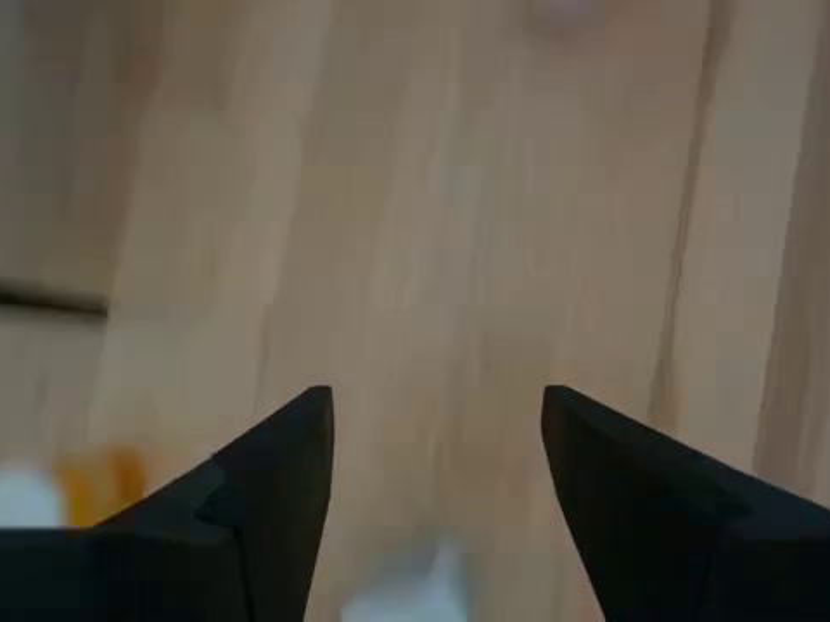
From the wrist cam's viewpoint, getting the tool on the white bottle at 402,595 means going down.
Only counting the approach direction, the white bottle at 402,595 is forward of the fingertip plane by 10.6 centimetres.
The left/right gap between the gripper fingers and the white bottle at 402,595 measures 0.4 centimetres left.
